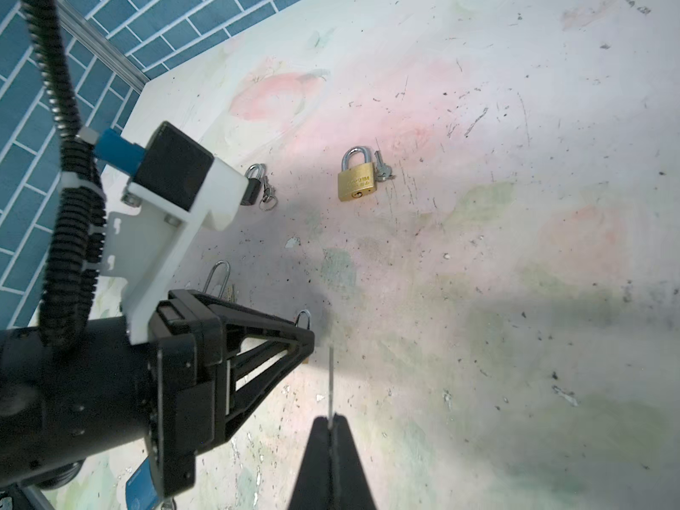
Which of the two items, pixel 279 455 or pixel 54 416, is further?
pixel 279 455

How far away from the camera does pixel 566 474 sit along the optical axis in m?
0.145

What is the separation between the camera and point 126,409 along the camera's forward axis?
11.2 centimetres

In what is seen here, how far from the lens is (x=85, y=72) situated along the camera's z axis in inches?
25.07

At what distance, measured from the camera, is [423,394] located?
185 mm

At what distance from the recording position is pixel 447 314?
7.77 inches

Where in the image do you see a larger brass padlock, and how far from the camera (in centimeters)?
(357,179), 26.6 centimeters

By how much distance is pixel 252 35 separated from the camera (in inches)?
20.04

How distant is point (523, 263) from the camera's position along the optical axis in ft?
0.622

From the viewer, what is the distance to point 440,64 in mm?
287

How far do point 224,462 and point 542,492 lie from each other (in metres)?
0.220

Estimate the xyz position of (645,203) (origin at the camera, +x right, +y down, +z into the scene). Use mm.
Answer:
(176, -28, 175)

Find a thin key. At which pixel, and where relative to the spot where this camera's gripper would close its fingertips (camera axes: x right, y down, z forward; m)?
[330,379], offset (-0.003, 0.035, 0.122)

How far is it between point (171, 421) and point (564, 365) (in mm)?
197

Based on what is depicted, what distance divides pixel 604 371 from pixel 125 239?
0.244m

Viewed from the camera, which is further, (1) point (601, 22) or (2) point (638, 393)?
(1) point (601, 22)

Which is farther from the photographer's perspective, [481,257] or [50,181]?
[50,181]

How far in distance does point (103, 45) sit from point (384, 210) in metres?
0.815

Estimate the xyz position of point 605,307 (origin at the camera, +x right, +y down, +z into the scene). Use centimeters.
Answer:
(14.6, 2.7, 16.4)
